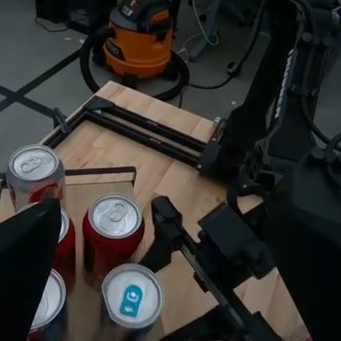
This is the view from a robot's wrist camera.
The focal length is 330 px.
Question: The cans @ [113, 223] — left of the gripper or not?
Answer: Yes

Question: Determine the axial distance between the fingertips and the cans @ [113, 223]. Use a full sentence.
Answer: The forward offset of the cans @ [113, 223] from the gripper's fingertips along the tool axis is 19.5 centimetres.

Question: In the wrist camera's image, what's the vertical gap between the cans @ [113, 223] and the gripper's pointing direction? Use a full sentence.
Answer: To bring the jaws onto the cans @ [113, 223] vertically in the wrist view, the gripper should travel 11.9 centimetres down.

